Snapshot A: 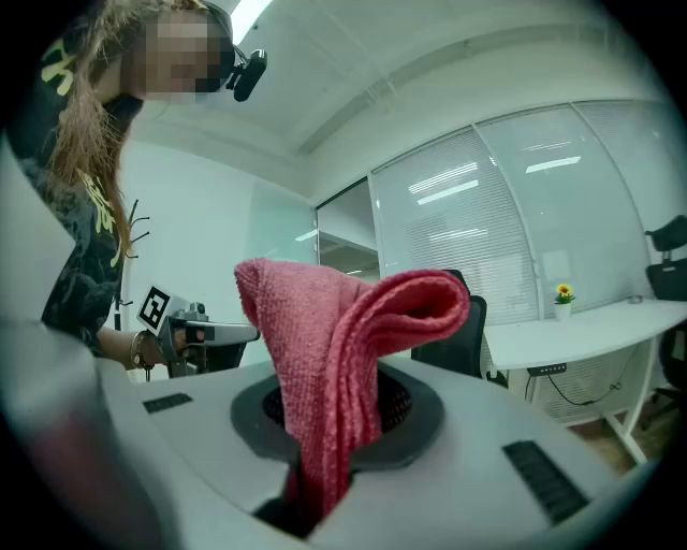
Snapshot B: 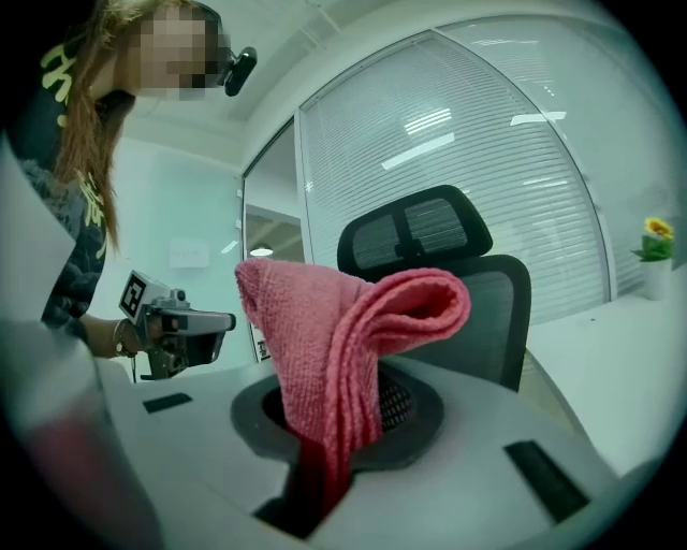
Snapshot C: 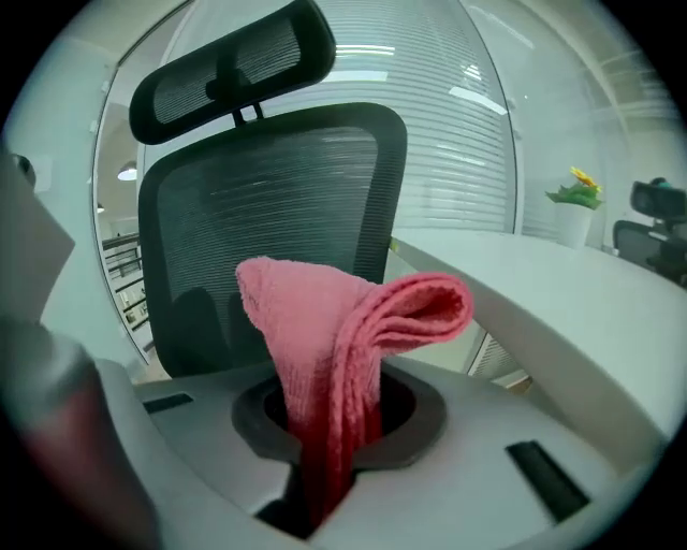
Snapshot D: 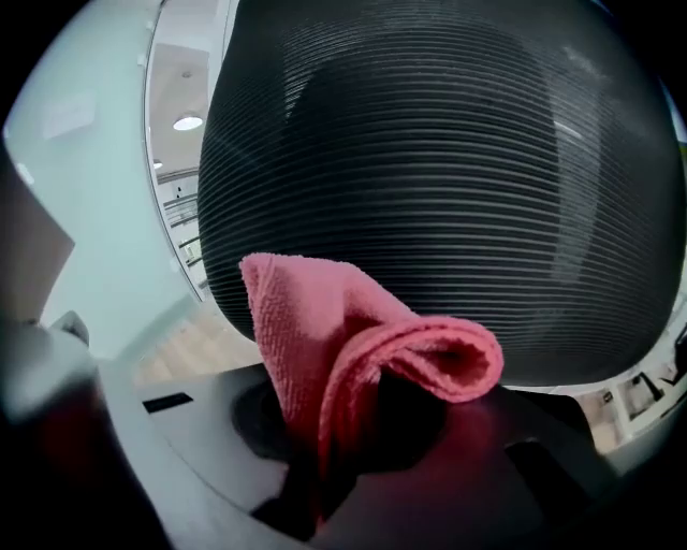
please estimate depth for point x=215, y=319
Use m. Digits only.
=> 0.85
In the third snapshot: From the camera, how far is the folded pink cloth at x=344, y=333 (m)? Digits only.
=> 0.06
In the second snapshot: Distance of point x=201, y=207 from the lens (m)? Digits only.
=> 1.05
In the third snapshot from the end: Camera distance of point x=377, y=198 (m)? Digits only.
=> 0.58
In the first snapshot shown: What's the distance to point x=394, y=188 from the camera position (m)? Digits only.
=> 1.38
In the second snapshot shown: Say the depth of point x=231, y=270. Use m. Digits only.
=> 1.18
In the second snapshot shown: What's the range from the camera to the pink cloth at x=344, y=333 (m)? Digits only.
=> 0.06
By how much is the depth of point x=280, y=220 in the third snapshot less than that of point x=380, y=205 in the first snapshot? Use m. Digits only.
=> 1.26
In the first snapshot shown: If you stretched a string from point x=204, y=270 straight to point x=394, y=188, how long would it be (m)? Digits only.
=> 1.81
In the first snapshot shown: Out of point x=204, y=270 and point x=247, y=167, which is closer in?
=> point x=204, y=270
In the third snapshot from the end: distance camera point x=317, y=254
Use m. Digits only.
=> 0.75
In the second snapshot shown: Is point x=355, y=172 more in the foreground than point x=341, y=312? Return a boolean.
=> false
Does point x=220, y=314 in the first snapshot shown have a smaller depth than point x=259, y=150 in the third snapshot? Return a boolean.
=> false
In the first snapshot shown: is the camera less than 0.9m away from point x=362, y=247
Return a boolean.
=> false
